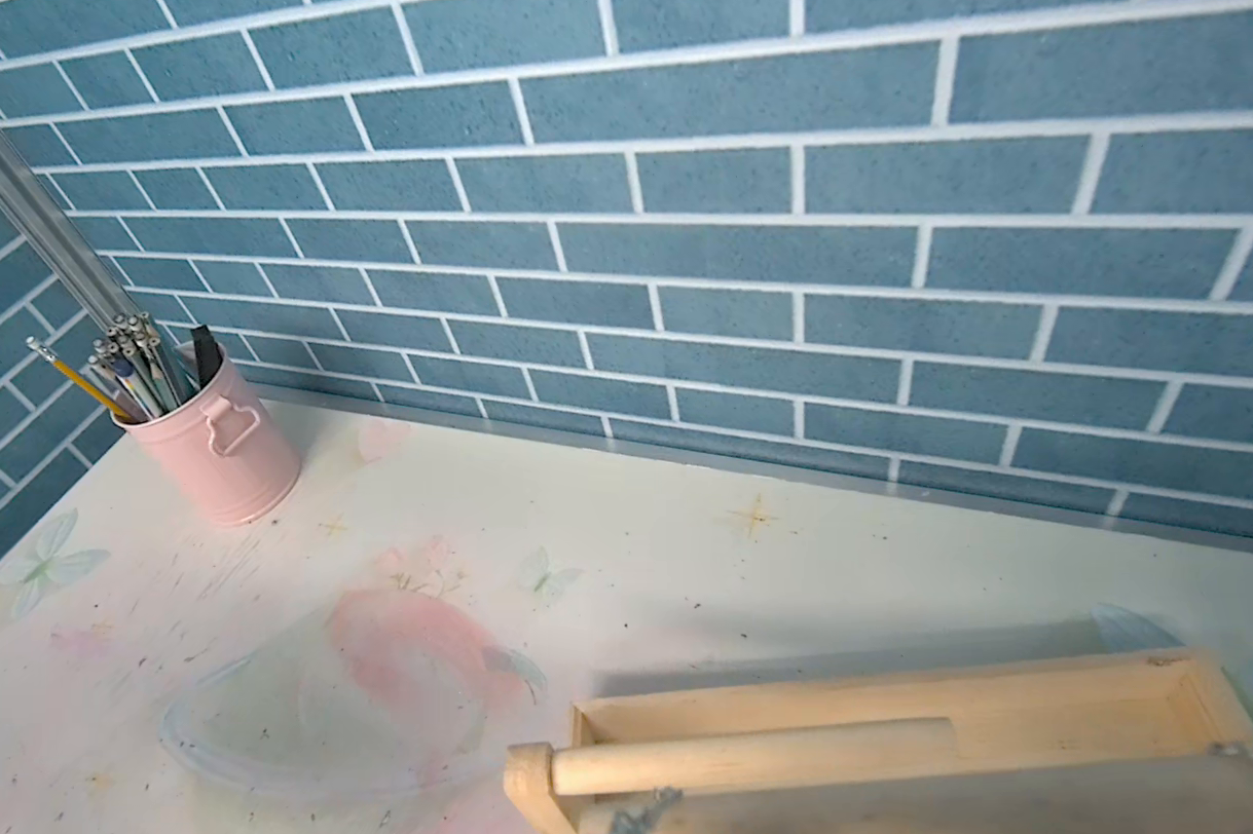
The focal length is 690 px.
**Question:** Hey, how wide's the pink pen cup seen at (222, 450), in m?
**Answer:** About 0.086 m.

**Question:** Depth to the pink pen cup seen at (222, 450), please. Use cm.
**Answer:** About 54.2 cm.

